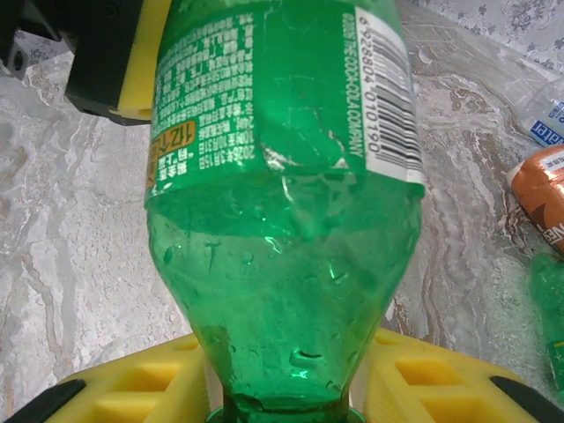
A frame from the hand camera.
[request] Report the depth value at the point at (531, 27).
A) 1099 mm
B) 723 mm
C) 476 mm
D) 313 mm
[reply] C
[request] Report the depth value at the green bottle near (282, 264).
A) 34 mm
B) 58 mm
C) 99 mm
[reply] B
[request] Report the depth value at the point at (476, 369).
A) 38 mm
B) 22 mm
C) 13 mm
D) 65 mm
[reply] D
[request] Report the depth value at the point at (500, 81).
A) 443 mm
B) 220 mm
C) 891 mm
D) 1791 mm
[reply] A
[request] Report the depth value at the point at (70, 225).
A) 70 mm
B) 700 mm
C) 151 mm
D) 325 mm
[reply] D
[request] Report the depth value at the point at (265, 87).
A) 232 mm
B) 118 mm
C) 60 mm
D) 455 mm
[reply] C
